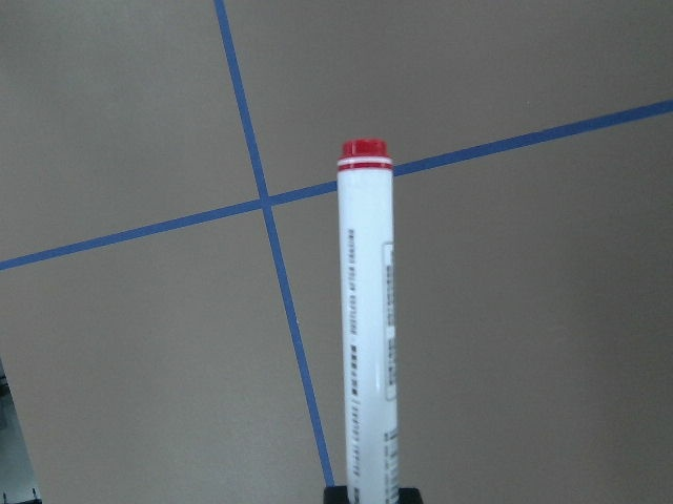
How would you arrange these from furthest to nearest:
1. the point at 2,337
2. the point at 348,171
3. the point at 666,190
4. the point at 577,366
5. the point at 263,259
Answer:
the point at 2,337, the point at 263,259, the point at 577,366, the point at 666,190, the point at 348,171

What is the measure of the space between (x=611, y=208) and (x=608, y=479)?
0.256 metres

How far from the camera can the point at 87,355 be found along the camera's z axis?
0.577 metres

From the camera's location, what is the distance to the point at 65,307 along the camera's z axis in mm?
575

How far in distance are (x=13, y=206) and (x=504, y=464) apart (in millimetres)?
613

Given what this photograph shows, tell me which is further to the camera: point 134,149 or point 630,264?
point 134,149

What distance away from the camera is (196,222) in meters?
0.521

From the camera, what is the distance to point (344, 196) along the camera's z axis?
0.122m

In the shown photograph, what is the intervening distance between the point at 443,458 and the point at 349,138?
0.334 m

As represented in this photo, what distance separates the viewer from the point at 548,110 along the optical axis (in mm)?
427

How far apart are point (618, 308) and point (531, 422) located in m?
0.135

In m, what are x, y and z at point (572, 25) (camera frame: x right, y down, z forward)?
(0.201, -0.195, 0.414)

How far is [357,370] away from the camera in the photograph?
0.124 meters

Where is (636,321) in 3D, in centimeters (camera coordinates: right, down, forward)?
(26.8, 6.1, 43.4)

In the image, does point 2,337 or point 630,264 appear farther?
point 2,337

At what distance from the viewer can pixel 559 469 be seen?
46.8cm

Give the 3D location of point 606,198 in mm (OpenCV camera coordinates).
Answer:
(236, -48, 426)

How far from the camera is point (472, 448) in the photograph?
19.09 inches

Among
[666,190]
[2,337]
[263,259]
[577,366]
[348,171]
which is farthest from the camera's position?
[2,337]

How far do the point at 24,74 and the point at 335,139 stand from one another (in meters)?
0.367

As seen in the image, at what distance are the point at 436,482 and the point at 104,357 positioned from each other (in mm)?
398

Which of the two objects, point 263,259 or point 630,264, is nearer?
point 630,264

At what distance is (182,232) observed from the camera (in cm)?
52.6
